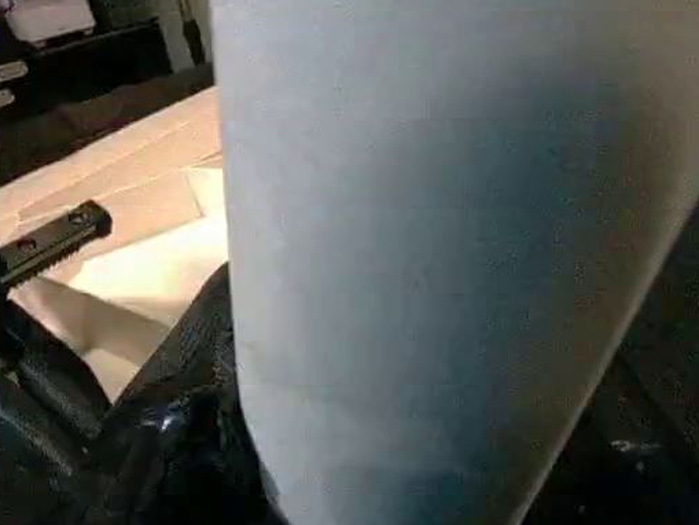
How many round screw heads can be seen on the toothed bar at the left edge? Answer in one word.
Two
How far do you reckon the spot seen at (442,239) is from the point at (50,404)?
~18.7 centimeters
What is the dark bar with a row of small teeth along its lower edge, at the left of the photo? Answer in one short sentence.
It looks like part of the gripper's finger.
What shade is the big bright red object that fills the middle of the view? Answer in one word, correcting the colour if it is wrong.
Grey
